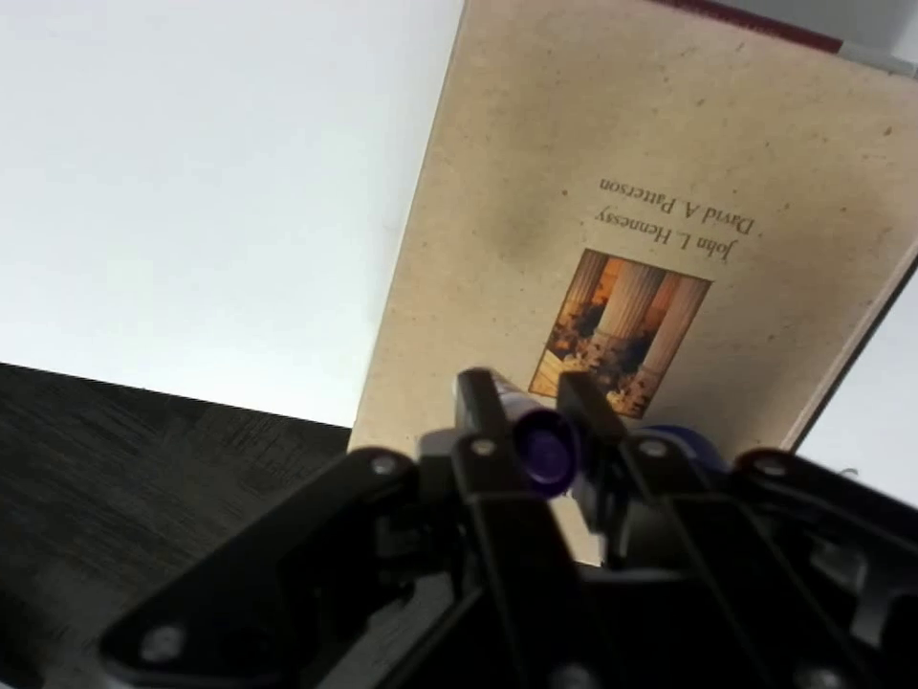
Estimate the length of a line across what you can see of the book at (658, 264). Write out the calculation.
Actual span ≈ 19.0 cm
Opposite edges: (413, 200), (876, 322)
Apparent span = sqrt((876 - 413)^2 + (322 - 200)^2) = 479 px
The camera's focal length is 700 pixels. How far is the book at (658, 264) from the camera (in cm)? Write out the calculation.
Distance = focal length * actual span / apparent span = 700 * 19.0 / 479 = 27.8 cm
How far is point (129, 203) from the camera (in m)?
0.372
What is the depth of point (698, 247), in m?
0.268
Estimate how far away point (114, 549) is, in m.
1.352
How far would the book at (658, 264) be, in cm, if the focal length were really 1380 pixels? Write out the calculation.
Distance = focal length * actual span / apparent span = 1380 * 19.0 / 479 = 54.7 cm
